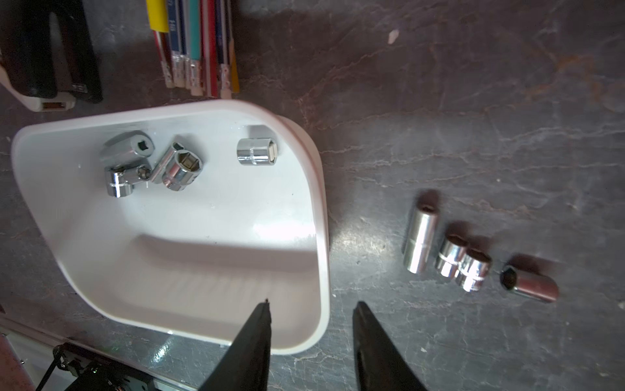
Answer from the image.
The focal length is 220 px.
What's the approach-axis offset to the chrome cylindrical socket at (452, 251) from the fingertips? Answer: 60 millimetres
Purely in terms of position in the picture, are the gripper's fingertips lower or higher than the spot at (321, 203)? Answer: lower
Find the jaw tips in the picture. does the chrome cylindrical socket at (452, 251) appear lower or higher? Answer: higher
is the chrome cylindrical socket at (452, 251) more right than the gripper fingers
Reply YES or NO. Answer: YES
